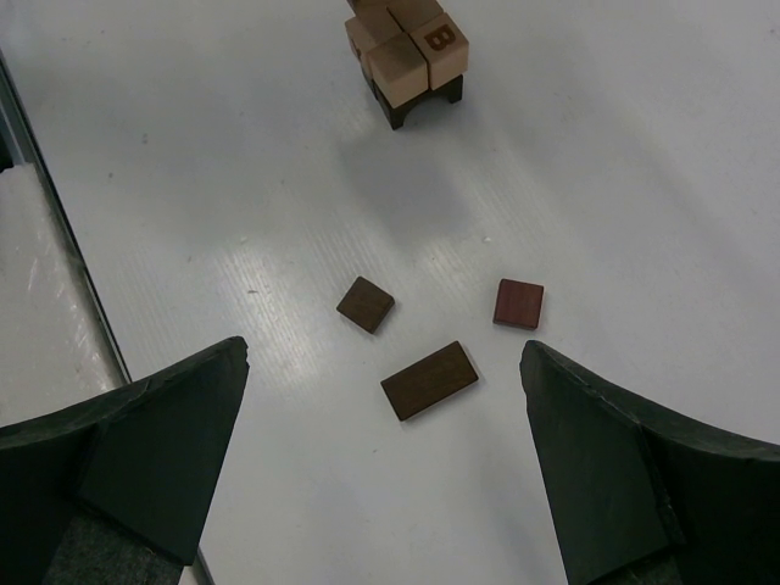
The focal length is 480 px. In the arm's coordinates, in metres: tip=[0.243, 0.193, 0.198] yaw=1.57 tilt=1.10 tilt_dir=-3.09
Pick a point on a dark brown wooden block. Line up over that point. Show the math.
Dark brown wooden block: at (445, 372)
Going straight down, the gripper lands at: (419, 374)
Gap right in the picture ≈ 0.017 m
Gap up in the picture ≈ 0.001 m
Picture right, in the arm's axes = (cos(yaw), sin(yaw)) = (cos(1.57), sin(1.57)) = (0.001, 1.000)
Picture up, in the arm's axes = (-sin(yaw), cos(yaw)) = (-1.000, 0.001)
Move = gap right · picture right + gap up · picture up = 0.017 · (0.001, 1.000) + 0.001 · (-1.000, 0.001) = (-0.001, 0.017) m
Goal = tip + move = (0.243, 0.193) + (-0.001, 0.017) = (0.242, 0.210) m
Distance to move = √((-0.001)² + 0.017²) = 0.017 m
Lined up before moving (within 0.02 m)? 0.017 < 0.02, so yes
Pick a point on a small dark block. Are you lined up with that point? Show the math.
Small dark block: at (518, 304)
Going straight down, the gripper lands at: (419, 374)
Gap right in the picture ≈ 0.066 m
Gap up in the picture ≈ 0.046 m
Picture right, in the arm's axes = (cos(yaw), sin(yaw)) = (cos(1.57), sin(1.57)) = (0.001, 1.000)
Picture up, in the arm's axes = (-sin(yaw), cos(yaw)) = (-1.000, 0.001)
Move = gap right · picture right + gap up · picture up = 0.066 · (0.001, 1.000) + 0.046 · (-1.000, 0.001) = (-0.046, 0.066) m
Goal = tip + move = (0.243, 0.193) + (-0.046, 0.066) = (0.197, 0.259) m
Distance to move = √((-0.046)² + 0.066²) = 0.080 m
Lined up (within 0.02 m)? 0.080 ≥ 0.02, so no
